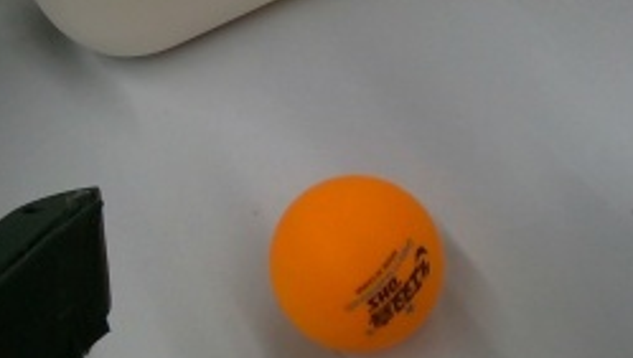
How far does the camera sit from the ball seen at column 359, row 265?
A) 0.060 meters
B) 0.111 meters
B
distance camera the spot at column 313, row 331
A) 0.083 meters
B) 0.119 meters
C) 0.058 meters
B
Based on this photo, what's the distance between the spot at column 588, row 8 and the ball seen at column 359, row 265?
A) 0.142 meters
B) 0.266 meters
A
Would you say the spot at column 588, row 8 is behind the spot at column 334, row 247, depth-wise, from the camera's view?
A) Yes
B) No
A
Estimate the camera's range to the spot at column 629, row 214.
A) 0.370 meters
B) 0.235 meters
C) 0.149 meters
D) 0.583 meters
C
